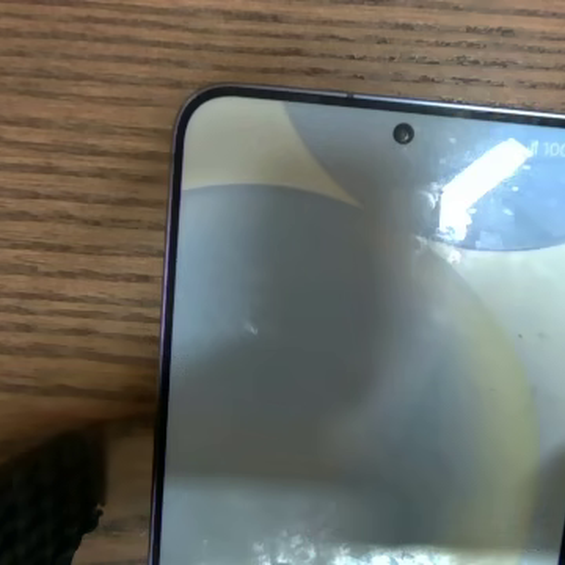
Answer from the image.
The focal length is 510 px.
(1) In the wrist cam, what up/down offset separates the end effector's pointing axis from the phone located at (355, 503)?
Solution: 0.004 m down
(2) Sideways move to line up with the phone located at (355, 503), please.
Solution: 0.004 m to the right
